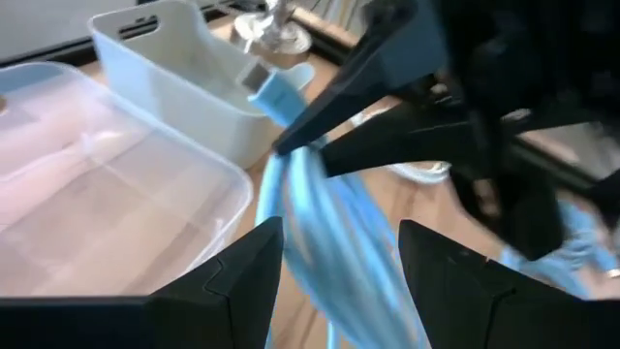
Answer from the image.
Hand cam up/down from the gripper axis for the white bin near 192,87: Up.
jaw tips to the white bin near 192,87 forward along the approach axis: 17.9 centimeters.
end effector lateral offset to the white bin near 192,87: Left 11.4 centimeters.
